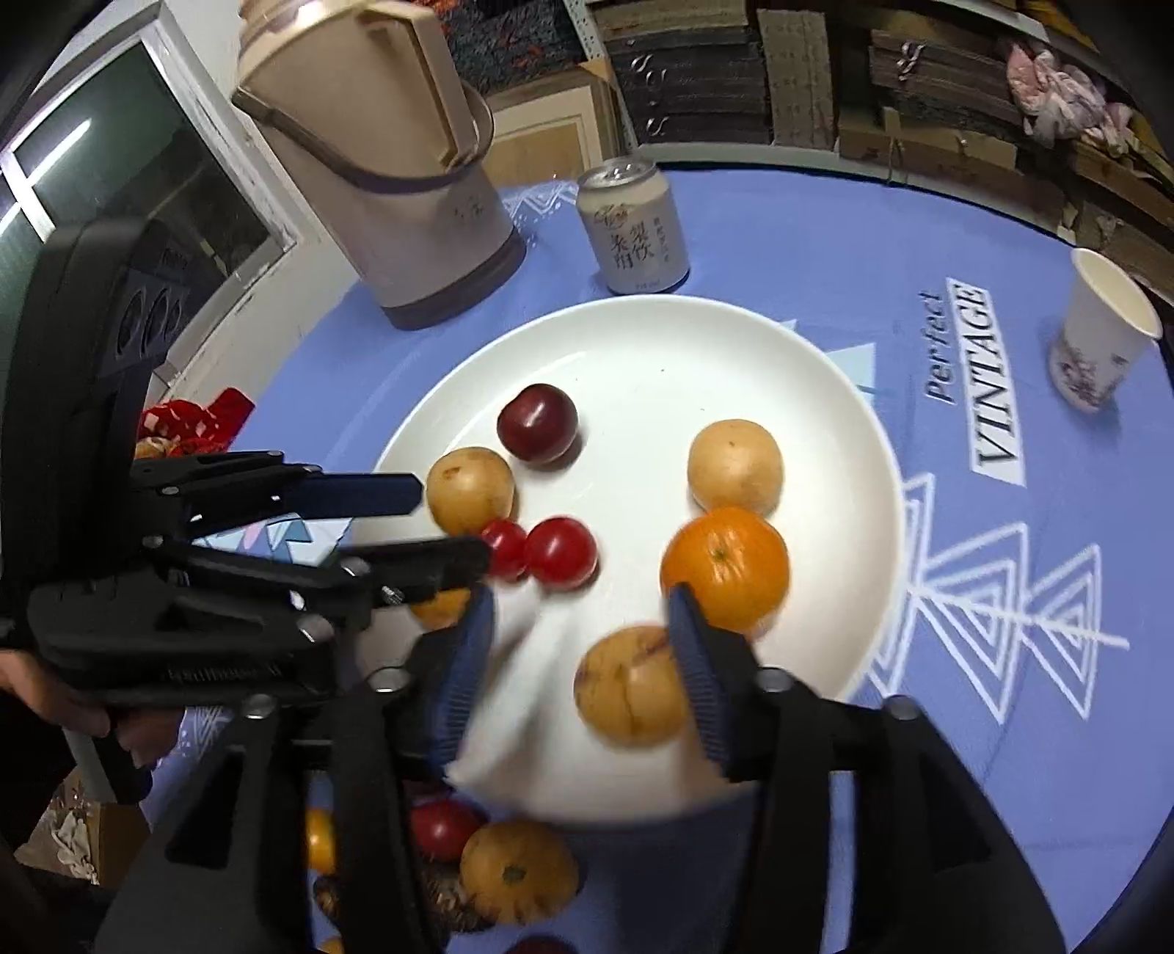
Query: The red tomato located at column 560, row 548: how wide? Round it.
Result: around 3 cm
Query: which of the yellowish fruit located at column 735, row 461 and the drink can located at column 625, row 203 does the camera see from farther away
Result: the drink can
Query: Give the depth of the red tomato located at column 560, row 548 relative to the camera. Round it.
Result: around 18 cm
